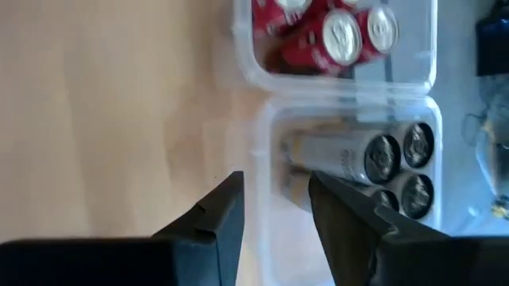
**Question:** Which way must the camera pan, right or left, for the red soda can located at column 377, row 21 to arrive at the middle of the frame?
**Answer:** right

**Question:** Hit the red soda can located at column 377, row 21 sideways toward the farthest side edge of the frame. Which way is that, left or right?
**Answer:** left

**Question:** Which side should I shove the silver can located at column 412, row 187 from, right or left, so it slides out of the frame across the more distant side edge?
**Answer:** right

